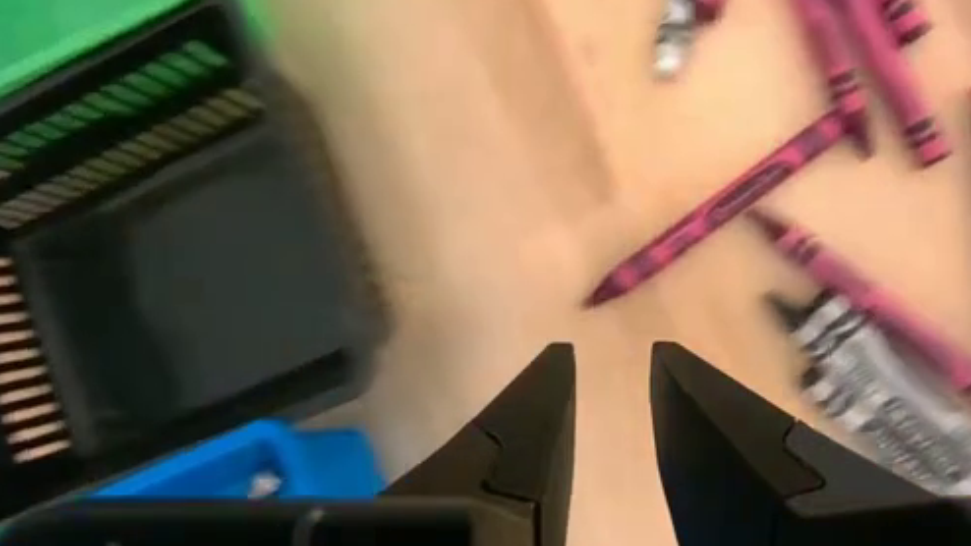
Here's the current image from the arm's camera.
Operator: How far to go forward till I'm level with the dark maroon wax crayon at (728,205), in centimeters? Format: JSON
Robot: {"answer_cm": 8.6}
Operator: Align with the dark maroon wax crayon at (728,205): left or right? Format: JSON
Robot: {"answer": "right"}
